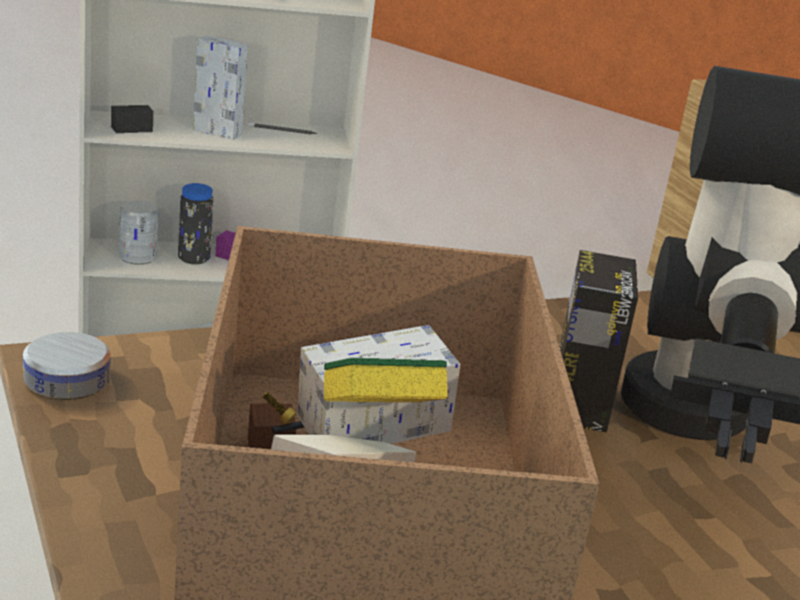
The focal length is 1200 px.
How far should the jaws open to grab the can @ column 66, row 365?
0.082 m.
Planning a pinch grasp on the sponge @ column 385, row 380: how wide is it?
0.035 m.
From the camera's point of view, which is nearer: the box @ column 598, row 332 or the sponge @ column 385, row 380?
The sponge.
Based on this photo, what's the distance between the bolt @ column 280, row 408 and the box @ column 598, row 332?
0.335 m.
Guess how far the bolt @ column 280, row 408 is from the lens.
1.112 m.
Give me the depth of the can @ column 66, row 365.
1.185 m.
